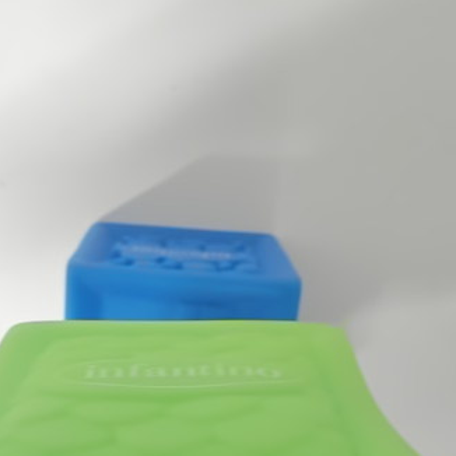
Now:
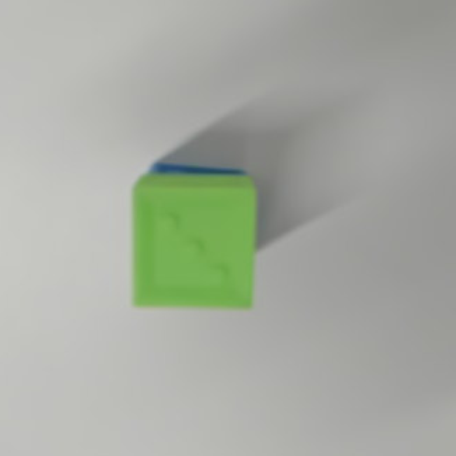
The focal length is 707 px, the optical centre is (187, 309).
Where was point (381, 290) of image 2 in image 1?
out of view
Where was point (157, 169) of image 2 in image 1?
[106, 237]
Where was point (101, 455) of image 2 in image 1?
out of view
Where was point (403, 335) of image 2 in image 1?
out of view
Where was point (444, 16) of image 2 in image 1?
out of view
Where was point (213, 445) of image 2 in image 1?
out of view
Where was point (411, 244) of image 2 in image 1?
out of view
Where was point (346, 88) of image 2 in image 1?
out of view
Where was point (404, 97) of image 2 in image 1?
out of view
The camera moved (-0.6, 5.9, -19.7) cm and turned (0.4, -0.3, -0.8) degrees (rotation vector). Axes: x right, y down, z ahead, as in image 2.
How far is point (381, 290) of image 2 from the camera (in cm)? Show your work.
Same point in image 1: out of view, so can't triangulate
Estimated depth ≈ 42.2 cm
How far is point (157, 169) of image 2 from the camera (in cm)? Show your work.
Same point in image 1: (106, 237)
Lens distortion: small
With the camera's turn undone = (106, 237) rotated by (-0.4, 0.3, 0.8) degrees = (111, 241)
Disparity in y = 241 − 169 = 72 px
Pixels from centre = 241 − 309 = -68 px
Depth = (focal length × move down − pixels from centre × move ahead) ÷ disparity = (707 × 5.9 − (-68) × (-19.7)) ÷ 72 = (4171.3 − 1339.6) ÷ 72 = 2831.7 ÷ 72 = 39.3 cm
